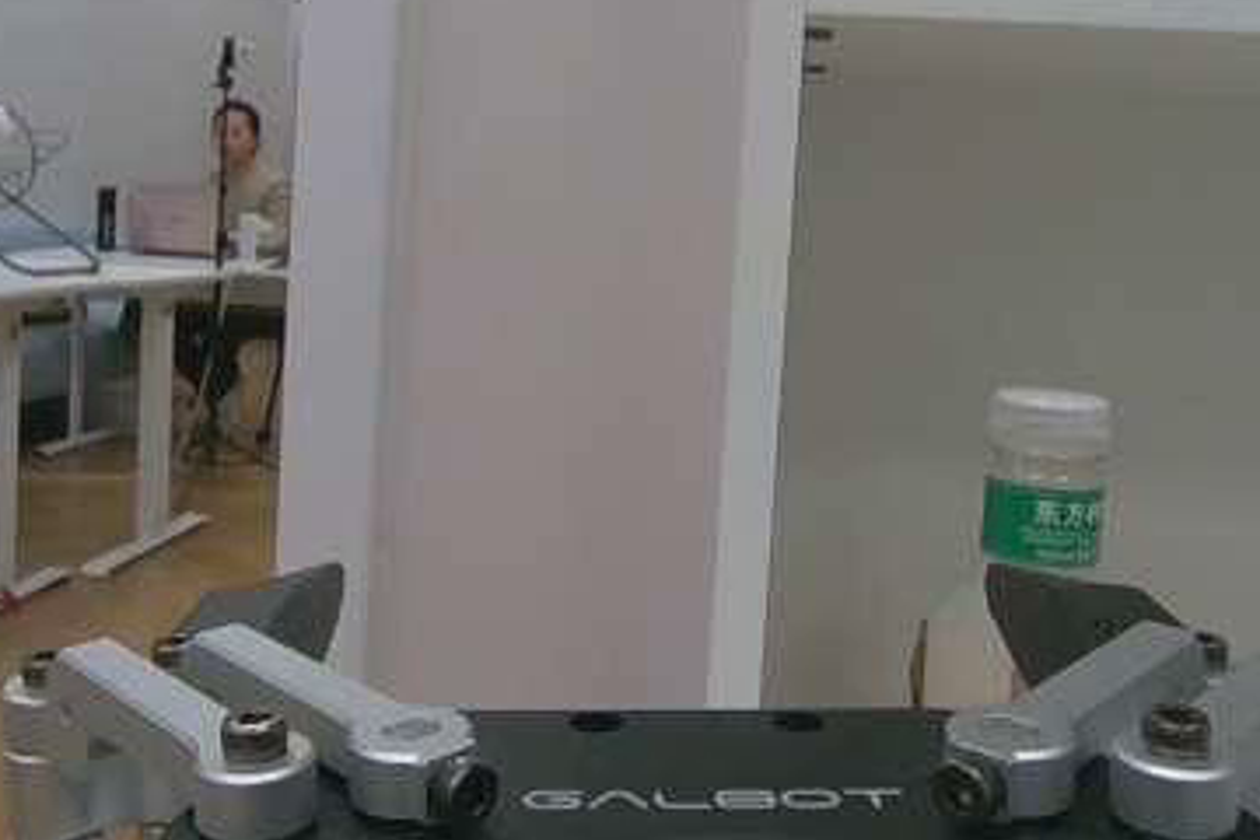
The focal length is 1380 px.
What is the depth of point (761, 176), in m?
0.452
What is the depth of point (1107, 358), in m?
0.675
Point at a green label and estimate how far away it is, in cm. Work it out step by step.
Pixel: (1030, 526)
Endpoints: (985, 519), (1100, 532)
Span in the image = √((1100 - 985)² + (532 - 519)²) = 116 px
Real span ≈ 3.9 cm
Distance = focal length × real span / span in the image = 1380 × 3.9 / 116 = 46.4 cm
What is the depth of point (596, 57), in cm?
71.7
